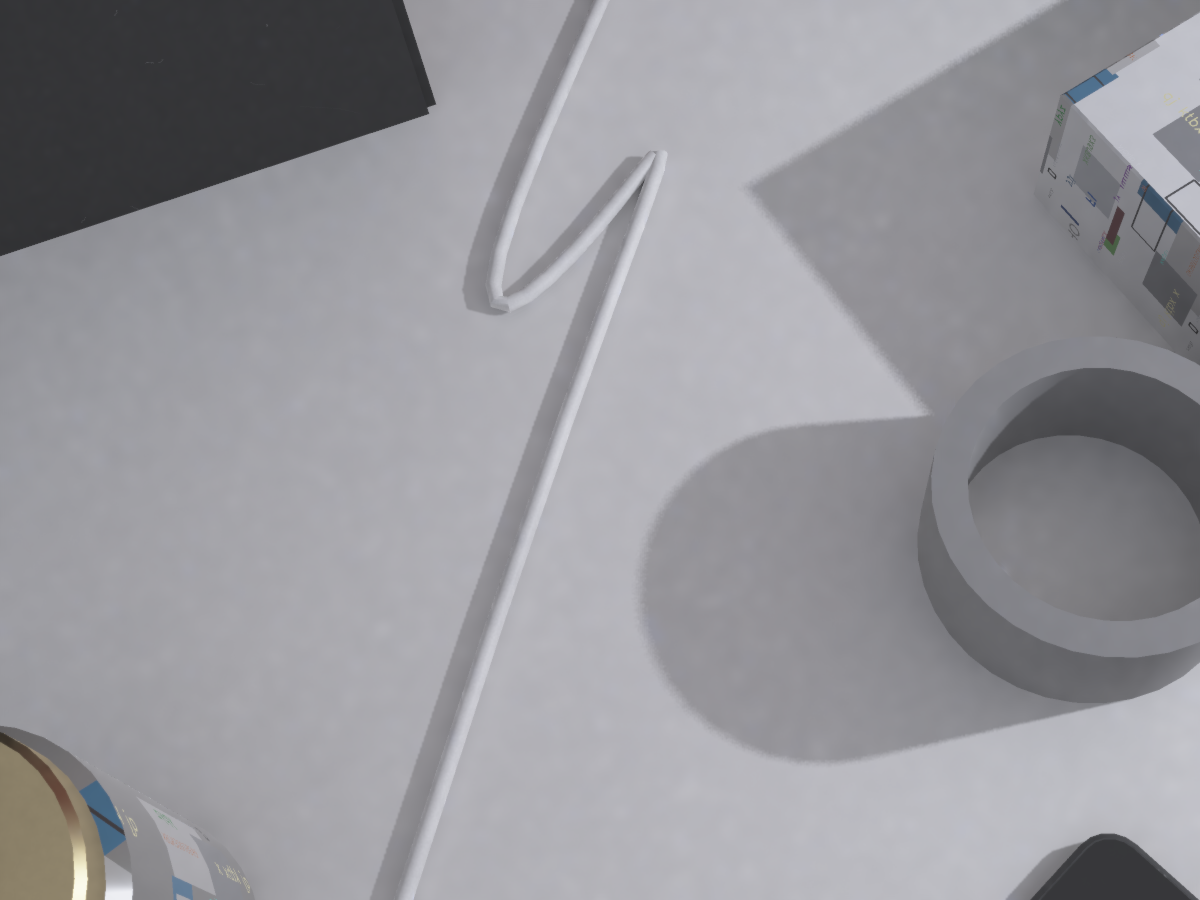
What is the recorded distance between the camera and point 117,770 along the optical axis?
19.54 inches

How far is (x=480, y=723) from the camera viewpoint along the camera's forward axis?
0.49 meters

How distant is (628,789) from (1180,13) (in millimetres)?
332

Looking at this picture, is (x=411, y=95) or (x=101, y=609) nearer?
(x=101, y=609)

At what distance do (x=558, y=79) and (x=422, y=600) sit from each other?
0.20 m

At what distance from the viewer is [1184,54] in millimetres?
494

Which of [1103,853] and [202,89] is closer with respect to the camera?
[1103,853]

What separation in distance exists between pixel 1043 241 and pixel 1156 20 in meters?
0.10

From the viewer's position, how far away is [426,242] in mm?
561

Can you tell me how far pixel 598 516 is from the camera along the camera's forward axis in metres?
0.51

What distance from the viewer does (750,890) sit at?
0.46 meters

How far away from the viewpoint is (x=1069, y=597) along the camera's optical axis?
1.604 ft

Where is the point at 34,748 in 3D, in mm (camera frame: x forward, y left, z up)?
(383, 134, -71)

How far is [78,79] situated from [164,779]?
0.22m

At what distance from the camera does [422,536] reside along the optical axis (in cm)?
51.7

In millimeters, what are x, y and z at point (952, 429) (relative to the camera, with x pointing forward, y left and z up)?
(462, -101, 6)

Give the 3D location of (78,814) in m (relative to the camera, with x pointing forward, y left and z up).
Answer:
(0.362, 0.116, -0.081)

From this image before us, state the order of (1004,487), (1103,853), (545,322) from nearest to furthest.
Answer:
(1103,853), (1004,487), (545,322)

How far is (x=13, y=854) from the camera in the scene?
0.36 metres

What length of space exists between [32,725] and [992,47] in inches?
15.50

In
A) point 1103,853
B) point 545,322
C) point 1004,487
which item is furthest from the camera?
point 545,322

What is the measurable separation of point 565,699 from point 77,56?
0.818ft
